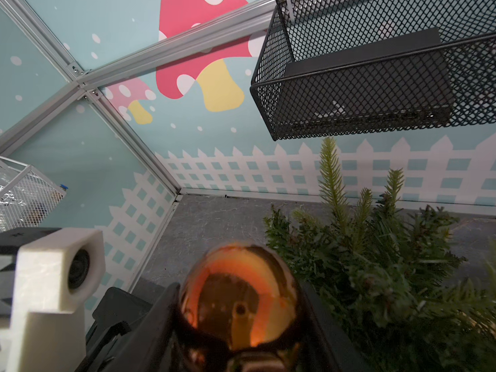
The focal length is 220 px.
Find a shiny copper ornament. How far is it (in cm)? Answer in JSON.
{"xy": [238, 331], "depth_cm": 6.6}
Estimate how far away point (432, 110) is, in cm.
19.4
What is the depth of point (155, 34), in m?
0.434
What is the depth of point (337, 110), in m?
0.221
